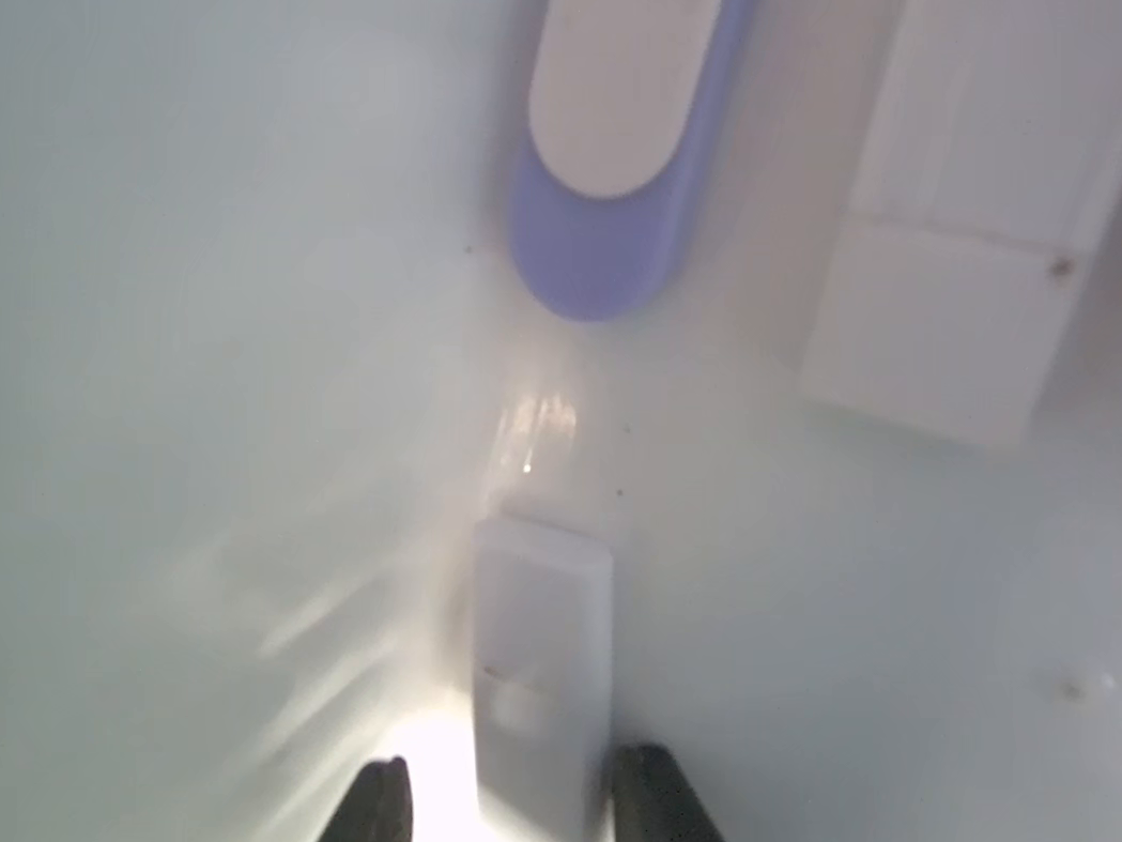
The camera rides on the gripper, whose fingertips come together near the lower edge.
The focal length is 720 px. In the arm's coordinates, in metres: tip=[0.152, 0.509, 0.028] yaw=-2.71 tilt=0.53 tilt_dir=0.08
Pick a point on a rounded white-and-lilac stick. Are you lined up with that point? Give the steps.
Rounded white-and-lilac stick: at (638, 73)
Where the gripper would land: (501, 813)
Error right in the picture ≈ 0.013 m
Error up in the picture ≈ 0.085 m
Picture right, in the arm's axes = (cos(yaw), sin(yaw)) = (cos(-2.71), sin(-2.71)) = (-0.908, -0.418)
Picture up, in the arm's axes = (-sin(yaw), cos(yaw)) = (0.418, -0.908)
Move = error right × picture right + error up × picture up = 0.013 × (-0.908, -0.418) + 0.085 × (0.418, -0.908) = (0.024, -0.083) m
Target = tip + move = (0.152, 0.509) + (0.024, -0.083) = (0.176, 0.426) m
Distance to move = √(0.024² + (-0.083)²) = 0.086 m
Lined up (within 0.02 m)? 0.086 ≥ 0.02, so no
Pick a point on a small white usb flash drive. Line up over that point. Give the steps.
Small white usb flash drive: at (541, 685)
Where the gripper would land: (501, 813)
Error right in the picture ≈ 0.006 m
Error up in the picture ≈ 0.019 m
Picture right, in the arm's axes = (cos(yaw), sin(yaw)) = (cos(-2.71), sin(-2.71)) = (-0.908, -0.418)
Picture up, in the arm's axes = (-sin(yaw), cos(yaw)) = (0.418, -0.908)
Move = error right × picture right + error up × picture up = 0.006 × (-0.908, -0.418) + 0.019 × (0.418, -0.908) = (0.002, -0.020) m
Target = tip + move = (0.152, 0.509) + (0.002, -0.020) = (0.154, 0.489) m
Distance to move = √(0.002² + (-0.020)²) = 0.02010 m
Lined up already (within 0.02 m)? 0.02010 ≥ 0.02, so no
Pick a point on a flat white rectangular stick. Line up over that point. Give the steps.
Flat white rectangular stick: at (970, 126)
Where the gripper would land: (501, 813)
Error right in the picture ≈ 0.041 m
Error up in the picture ≈ 0.079 m
Picture right, in the arm's axes = (cos(yaw), sin(yaw)) = (cos(-2.71), sin(-2.71)) = (-0.908, -0.418)
Picture up, in the arm's axes = (-sin(yaw), cos(yaw)) = (0.418, -0.908)
Move = error right × picture right + error up × picture up = 0.041 × (-0.908, -0.418) + 0.079 × (0.418, -0.908) = (-0.004, -0.089) m
Target = tip + move = (0.152, 0.509) + (-0.004, -0.089) = (0.148, 0.420) m
Distance to move = √((-0.004)² + (-0.089)²) = 0.089 m
Lined up already (within 0.02 m)? 0.089 ≥ 0.02, so no
